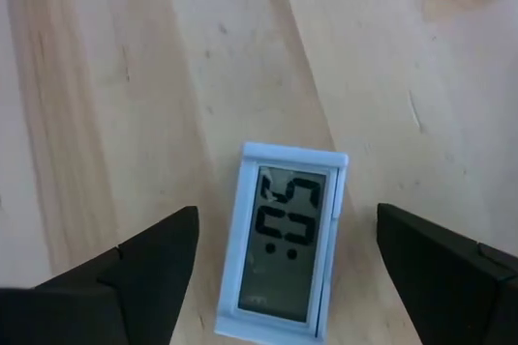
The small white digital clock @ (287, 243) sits 0.6 inches from the gripper's fingertips.
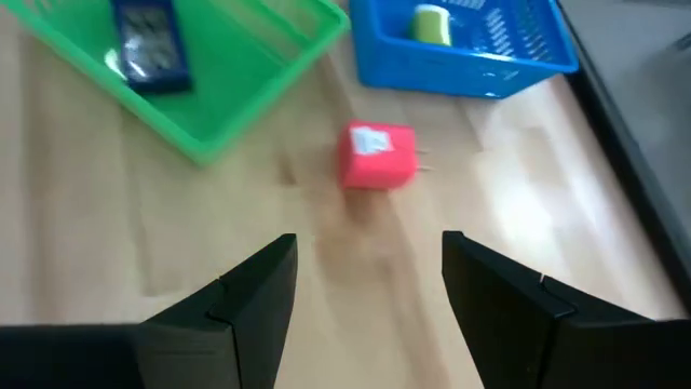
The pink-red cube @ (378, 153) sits 3.9 inches from the gripper's fingertips.
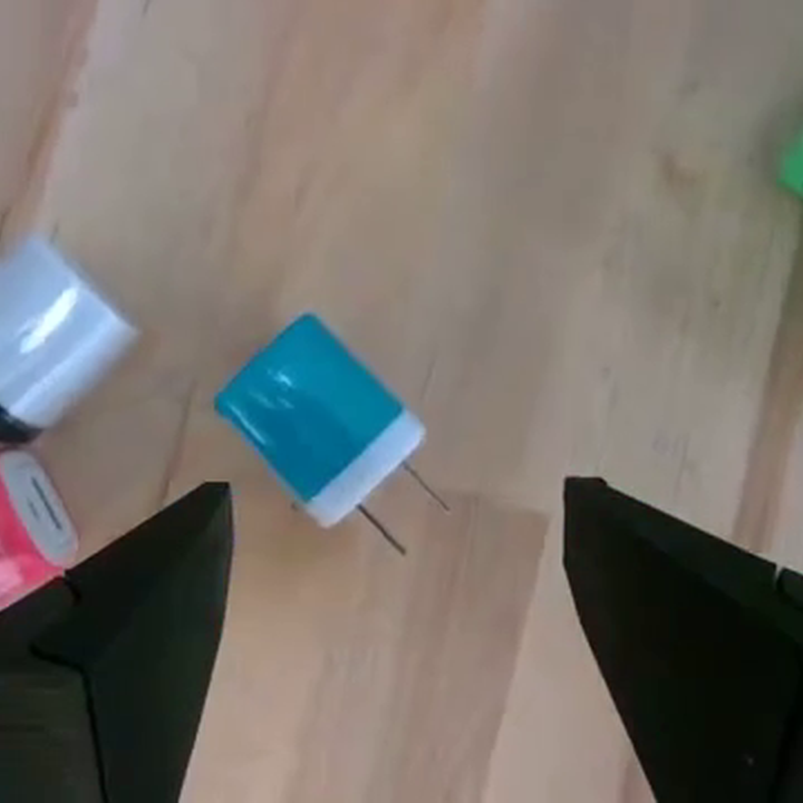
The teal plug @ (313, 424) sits 1.6 inches from the gripper's fingertips.
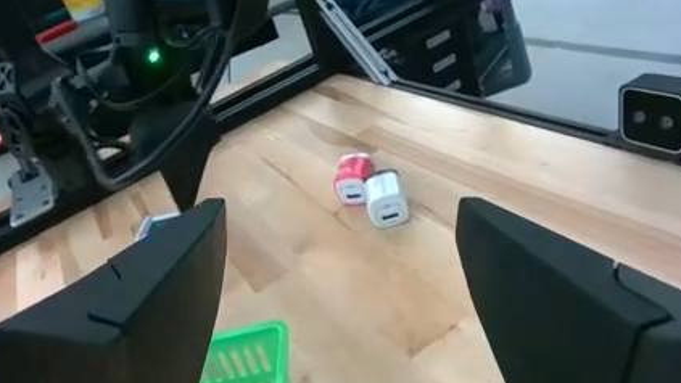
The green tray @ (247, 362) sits 7.6 inches from the gripper's fingertips.
